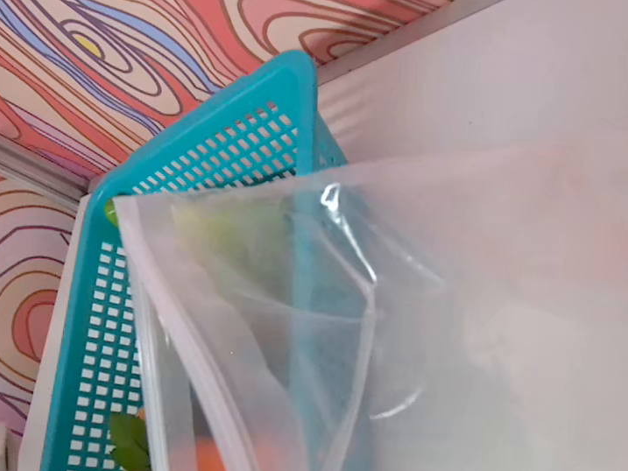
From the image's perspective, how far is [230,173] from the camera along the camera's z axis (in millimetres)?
464

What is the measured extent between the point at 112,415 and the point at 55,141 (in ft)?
1.49

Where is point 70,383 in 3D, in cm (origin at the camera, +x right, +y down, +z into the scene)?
(-19.0, 10.8, 43.7)

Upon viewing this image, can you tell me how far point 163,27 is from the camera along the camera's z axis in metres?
0.56

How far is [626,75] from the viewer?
1.166 feet

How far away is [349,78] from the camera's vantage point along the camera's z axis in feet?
1.70

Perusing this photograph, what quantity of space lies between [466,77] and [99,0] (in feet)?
1.11

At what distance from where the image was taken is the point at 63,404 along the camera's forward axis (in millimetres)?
428

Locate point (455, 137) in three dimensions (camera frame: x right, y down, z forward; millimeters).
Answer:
(95, -60, 418)

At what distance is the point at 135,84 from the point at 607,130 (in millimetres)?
475

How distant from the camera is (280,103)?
1.317ft

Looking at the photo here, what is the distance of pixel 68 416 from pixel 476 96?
0.37 metres

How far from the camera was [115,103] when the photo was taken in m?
0.68

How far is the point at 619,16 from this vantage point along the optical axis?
373 mm

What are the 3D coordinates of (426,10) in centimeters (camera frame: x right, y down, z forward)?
(8.8, -16.7, 50.5)

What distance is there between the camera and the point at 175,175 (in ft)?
1.57
